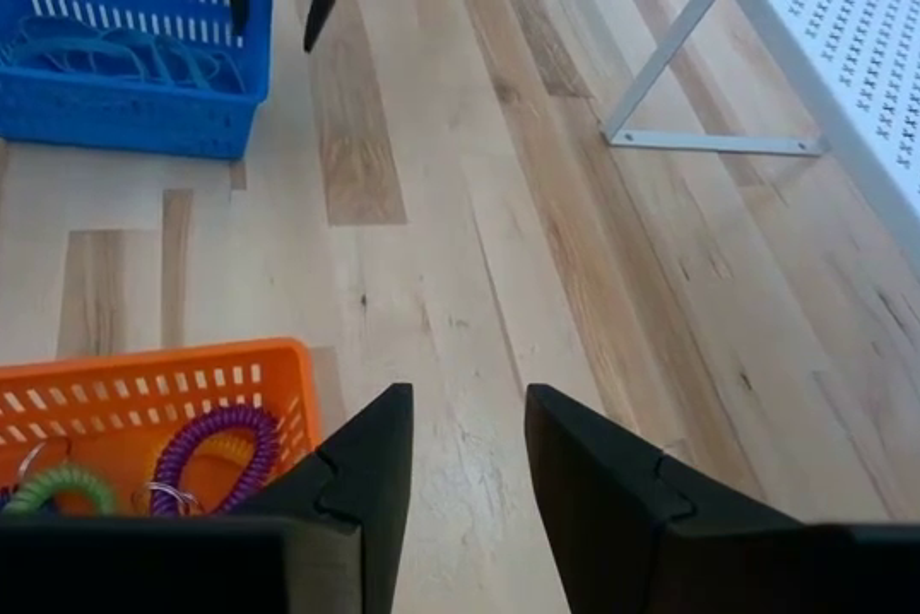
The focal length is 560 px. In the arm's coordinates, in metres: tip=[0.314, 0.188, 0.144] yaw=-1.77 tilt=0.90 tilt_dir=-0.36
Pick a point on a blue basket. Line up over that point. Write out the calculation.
Blue basket: at (43, 105)
Spot straight below the gripper: (367, 529)
Gap right in the image ≈ -0.173 m
Gap up in the image ≈ 0.177 m
Image right, in the arm's axes = (cos(yaw), sin(yaw)) = (cos(-1.77), sin(-1.77)) = (-0.198, -0.980)
Image up, in the arm's axes = (-sin(yaw), cos(yaw)) = (0.980, -0.198)
Move = gap right × image right + gap up × image up = -0.173 × (-0.198, -0.980) + 0.177 × (0.980, -0.198) = (0.208, 0.134) m
Target = tip + move = (0.314, 0.188) + (0.208, 0.134) = (0.522, 0.322) m
Distance to move = √(0.208² + 0.134²) = 0.247 m
Already lined up (within 0.02 m)? 0.247 ≥ 0.02, so no
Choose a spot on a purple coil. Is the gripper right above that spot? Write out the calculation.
Purple coil: at (233, 418)
Spot straight below the gripper: (367, 529)
Gap right in the image ≈ -0.062 m
Gap up in the image ≈ 0.038 m
Image right, in the arm's axes = (cos(yaw), sin(yaw)) = (cos(-1.77), sin(-1.77)) = (-0.198, -0.980)
Image up, in the arm's axes = (-sin(yaw), cos(yaw)) = (0.980, -0.198)
Move = gap right × image right + gap up × image up = -0.062 × (-0.198, -0.980) + 0.038 × (0.980, -0.198) = (0.050, 0.053) m
Target = tip + move = (0.314, 0.188) + (0.050, 0.053) = (0.364, 0.241) m
Distance to move = √(0.050² + 0.053²) = 0.073 m
Lined up (within 0.02 m)? 0.073 ≥ 0.02, so no
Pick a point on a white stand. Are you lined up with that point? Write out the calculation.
White stand: at (625, 137)
Spot straight below the gripper: (367, 529)
Gap right in the image ≈ 0.177 m
Gap up in the image ≈ 0.281 m
Image right, in the arm's axes = (cos(yaw), sin(yaw)) = (cos(-1.77), sin(-1.77)) = (-0.198, -0.980)
Image up, in the arm's axes = (-sin(yaw), cos(yaw)) = (0.980, -0.198)
Move = gap right × image right + gap up × image up = 0.177 × (-0.198, -0.980) + 0.281 × (0.980, -0.198) = (0.240, -0.229) m
Target = tip + move = (0.314, 0.188) + (0.240, -0.229) = (0.554, -0.041) m
Distance to move = √(0.240² + (-0.229)²) = 0.332 m
Lined up (within 0.02 m)? 0.332 ≥ 0.02, so no
